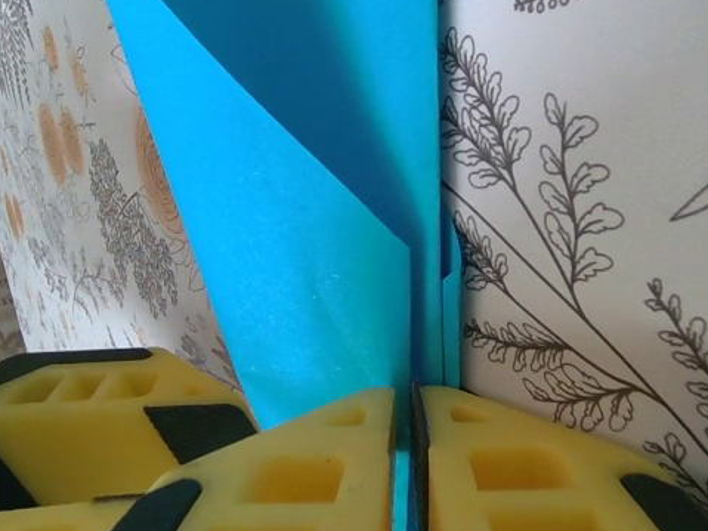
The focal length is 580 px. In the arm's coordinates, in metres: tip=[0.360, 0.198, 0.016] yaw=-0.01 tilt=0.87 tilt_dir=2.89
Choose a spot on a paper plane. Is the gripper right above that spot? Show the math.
Paper plane: pixel (293, 133)
Going straight down, the gripper lands at: (431, 398)
Error right in the picture ≈ -0.016 m
Error up in the picture ≈ 0.044 m
Picture right, in the arm's axes = (cos(yaw), sin(yaw)) = (cos(-0.01), sin(-0.01)) = (1.000, -0.010)
Picture up, in the arm's axes = (-sin(yaw), cos(yaw)) = (0.010, 1.000)
Move = error right × picture right + error up × picture up = -0.016 × (1.000, -0.010) + 0.044 × (0.010, 1.000) = (-0.016, 0.044) m
New position = tip + move = (0.360, 0.198) + (-0.016, 0.044) = (0.344, 0.242) m
Distance to move = √((-0.016)² + 0.044²) = 0.047 m
Lined up (within 0.02 m)? 0.047 ≥ 0.02, so no
